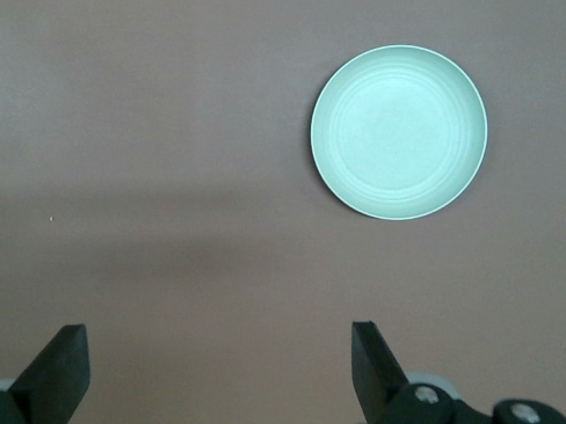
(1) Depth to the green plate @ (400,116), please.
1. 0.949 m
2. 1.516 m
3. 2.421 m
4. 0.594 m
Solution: 4
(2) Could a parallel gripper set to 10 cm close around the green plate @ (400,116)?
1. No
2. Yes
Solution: 1
